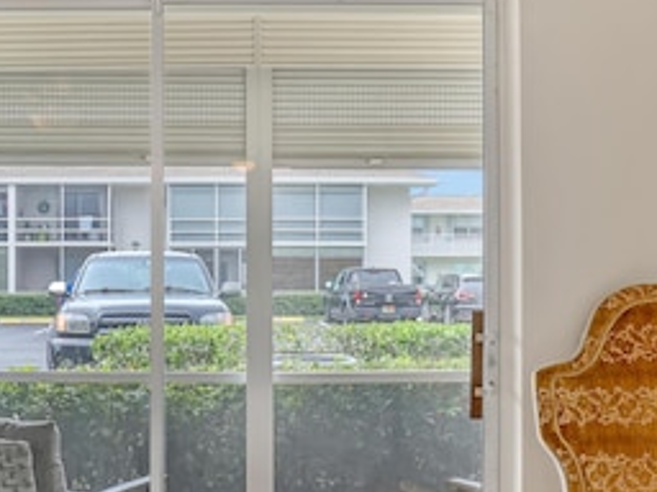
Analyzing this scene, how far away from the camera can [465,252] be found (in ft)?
7.95

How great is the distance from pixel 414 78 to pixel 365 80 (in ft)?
0.47

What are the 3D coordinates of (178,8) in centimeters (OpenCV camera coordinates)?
(-46, -70, 229)

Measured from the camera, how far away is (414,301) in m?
2.41

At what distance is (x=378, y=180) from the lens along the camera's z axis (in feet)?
7.92

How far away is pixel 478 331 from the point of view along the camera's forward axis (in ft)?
7.82

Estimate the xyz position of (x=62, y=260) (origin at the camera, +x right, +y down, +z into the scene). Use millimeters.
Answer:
(-803, 42, 2230)

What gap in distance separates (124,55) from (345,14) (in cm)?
67

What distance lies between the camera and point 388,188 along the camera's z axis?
7.92 ft

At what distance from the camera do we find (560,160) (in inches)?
90.4

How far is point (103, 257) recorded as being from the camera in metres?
2.24

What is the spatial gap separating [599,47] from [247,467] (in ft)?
5.10

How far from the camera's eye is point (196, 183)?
90.4 inches

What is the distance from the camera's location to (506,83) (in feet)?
7.84

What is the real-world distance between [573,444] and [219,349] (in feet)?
3.21

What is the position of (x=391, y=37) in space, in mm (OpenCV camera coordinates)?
(168, -622, 2424)

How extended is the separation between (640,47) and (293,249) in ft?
3.58

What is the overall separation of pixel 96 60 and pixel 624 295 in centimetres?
160
